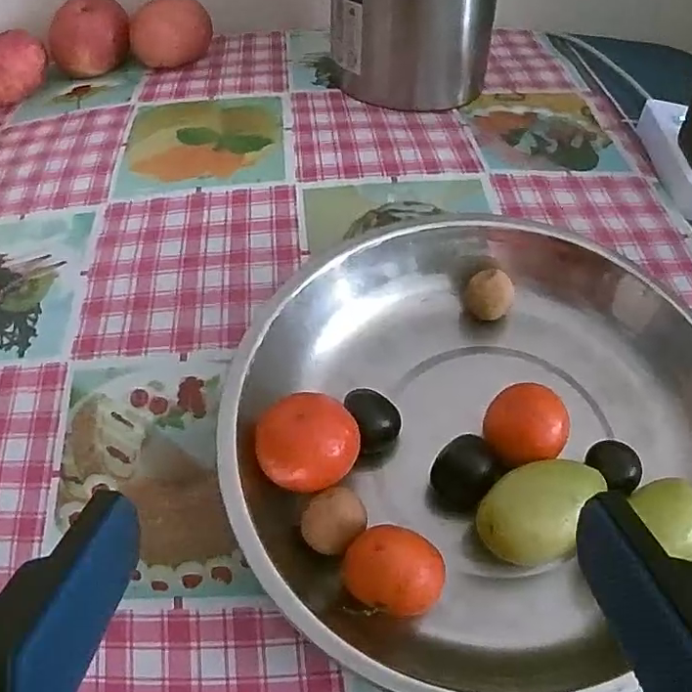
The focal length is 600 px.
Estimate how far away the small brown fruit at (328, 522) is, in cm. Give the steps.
True size ≈ 2.6 cm
Edge pixels: (308, 545), (355, 494)
Apparent size = sqrt((355 - 308)^2 + (545 - 494)^2) = 69 px
Depth = focal length * true size / apparent size = 600 * 2.6 / 69 = 22.6 cm
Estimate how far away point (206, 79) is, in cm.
45.8
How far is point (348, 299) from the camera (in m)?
0.291
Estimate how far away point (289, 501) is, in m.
0.232
